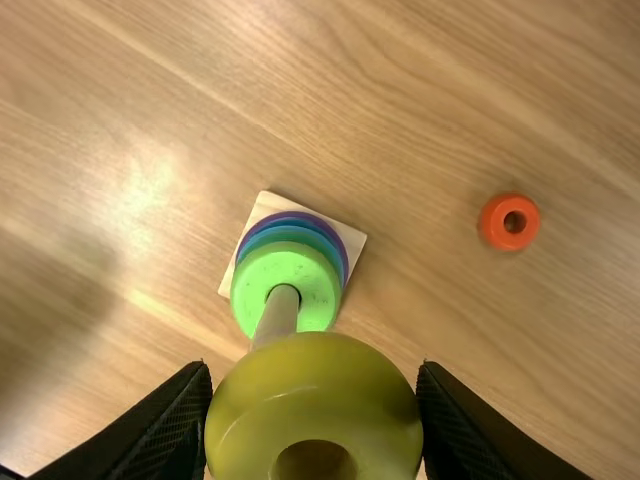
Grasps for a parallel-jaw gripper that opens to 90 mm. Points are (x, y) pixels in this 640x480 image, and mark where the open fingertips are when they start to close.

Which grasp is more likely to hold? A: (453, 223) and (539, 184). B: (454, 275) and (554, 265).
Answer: A

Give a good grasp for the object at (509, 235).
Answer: [[495, 261], [511, 178]]

